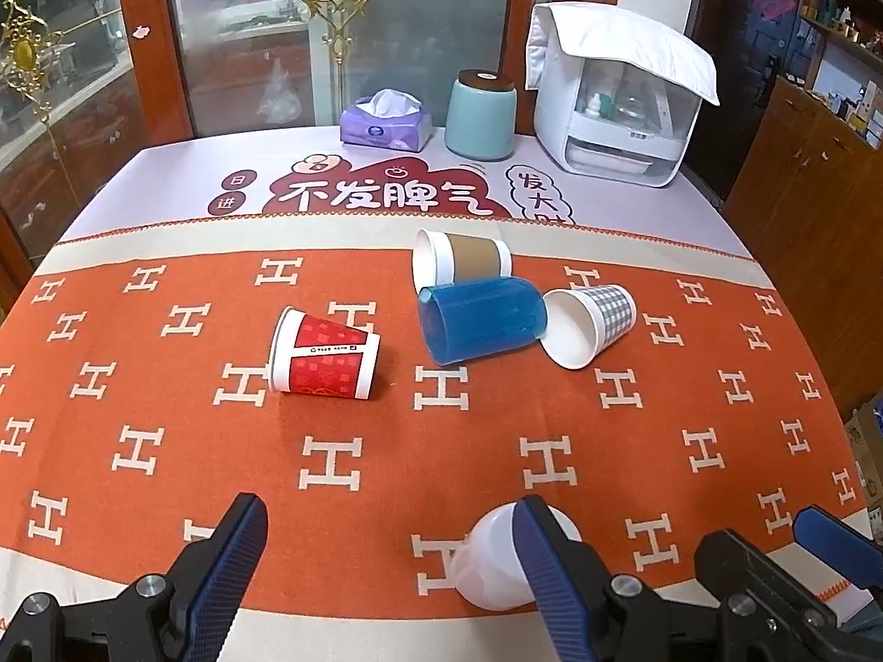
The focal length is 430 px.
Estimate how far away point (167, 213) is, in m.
0.535
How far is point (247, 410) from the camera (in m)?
0.357
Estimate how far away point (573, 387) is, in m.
0.377
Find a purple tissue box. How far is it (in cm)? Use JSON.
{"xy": [404, 133], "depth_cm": 60.4}
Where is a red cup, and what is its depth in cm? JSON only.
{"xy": [318, 357], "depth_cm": 32.0}
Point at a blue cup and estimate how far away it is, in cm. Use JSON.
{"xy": [474, 319], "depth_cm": 34.8}
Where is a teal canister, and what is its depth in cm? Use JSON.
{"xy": [482, 98], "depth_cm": 53.2}
